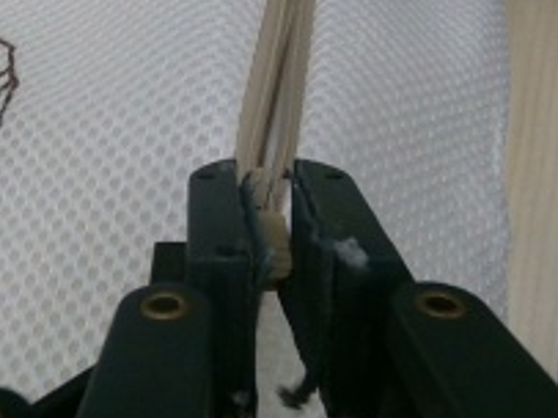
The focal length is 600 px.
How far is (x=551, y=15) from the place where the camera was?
212 millimetres

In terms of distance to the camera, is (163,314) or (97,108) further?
(97,108)

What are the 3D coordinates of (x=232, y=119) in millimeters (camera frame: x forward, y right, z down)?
(171, -14, -26)

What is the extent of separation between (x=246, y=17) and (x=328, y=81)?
0.115ft

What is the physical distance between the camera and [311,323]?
8.7 cm

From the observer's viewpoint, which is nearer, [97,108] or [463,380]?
[463,380]

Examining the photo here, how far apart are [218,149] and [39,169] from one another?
50 millimetres

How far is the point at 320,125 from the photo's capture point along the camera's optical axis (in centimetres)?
17.2

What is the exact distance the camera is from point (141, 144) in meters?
0.166

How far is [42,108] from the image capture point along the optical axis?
16.6 centimetres

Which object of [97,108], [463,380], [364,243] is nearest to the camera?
[463,380]

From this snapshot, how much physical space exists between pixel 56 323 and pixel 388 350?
0.098 meters

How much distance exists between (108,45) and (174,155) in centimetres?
4.4

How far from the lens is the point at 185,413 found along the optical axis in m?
0.056

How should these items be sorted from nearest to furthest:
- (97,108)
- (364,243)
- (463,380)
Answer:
(463,380) → (364,243) → (97,108)

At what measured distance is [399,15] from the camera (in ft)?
0.630

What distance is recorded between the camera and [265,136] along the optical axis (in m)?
0.169

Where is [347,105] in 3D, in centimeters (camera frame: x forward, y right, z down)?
(17.7, 2.0, -3.1)

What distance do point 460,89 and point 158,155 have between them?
0.096 meters

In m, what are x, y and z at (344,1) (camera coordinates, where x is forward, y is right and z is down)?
(0.189, 0.021, -0.066)

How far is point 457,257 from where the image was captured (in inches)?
6.68

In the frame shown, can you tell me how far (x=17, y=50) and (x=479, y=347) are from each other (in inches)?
6.25

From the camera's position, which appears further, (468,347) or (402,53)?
(402,53)
